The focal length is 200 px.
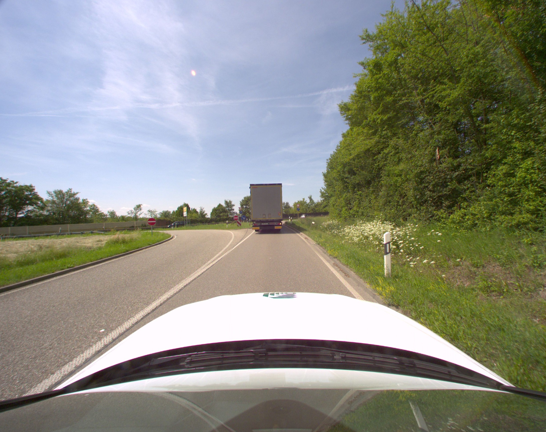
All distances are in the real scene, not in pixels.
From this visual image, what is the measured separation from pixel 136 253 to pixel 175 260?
3459mm

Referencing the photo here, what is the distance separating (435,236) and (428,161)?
131 inches

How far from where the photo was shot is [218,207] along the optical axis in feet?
243

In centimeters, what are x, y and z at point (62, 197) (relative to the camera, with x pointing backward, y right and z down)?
(-4228, -4438, -346)

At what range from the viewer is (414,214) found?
27.9 feet

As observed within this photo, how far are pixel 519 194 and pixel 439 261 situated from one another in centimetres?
236

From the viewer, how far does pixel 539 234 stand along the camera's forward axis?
13.9 ft

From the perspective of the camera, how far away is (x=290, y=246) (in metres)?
10.1

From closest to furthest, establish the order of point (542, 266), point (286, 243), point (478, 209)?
point (542, 266) → point (478, 209) → point (286, 243)

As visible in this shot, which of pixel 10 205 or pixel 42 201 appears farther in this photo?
pixel 42 201

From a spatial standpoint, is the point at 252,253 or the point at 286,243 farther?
the point at 286,243

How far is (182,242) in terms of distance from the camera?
13.0m

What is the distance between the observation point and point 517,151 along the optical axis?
5034 mm

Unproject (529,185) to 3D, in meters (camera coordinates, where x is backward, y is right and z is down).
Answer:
(-4.79, 5.92, -0.67)

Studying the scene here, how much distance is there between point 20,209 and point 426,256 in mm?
58098

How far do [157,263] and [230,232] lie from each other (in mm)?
13125

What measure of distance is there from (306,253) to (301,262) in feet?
4.95

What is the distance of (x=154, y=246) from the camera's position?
37.9 ft

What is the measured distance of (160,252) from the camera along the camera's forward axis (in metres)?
9.42

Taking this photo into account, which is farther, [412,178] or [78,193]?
[78,193]

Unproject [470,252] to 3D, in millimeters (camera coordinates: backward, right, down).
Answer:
(-5004, 4734, 908)

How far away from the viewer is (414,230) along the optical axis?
7.59 m

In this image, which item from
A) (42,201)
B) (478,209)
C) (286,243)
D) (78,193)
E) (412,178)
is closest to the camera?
(478,209)
